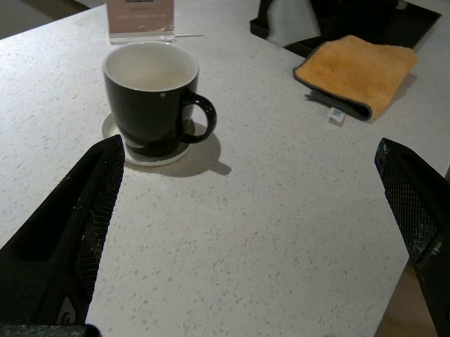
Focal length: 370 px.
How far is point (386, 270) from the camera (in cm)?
33.9
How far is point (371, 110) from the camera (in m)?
0.477
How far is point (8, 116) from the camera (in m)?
0.422
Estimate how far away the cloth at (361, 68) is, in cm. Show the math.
Physical span ≈ 13.0 cm
Opposite edges: (320, 45), (399, 89)
Span in pixels = √((399 − 320)² + (89 − 45)²) = 90 px
Depth = focal length × physical span / span in pixels = 370 × 13.0 / 90 = 53.4 cm
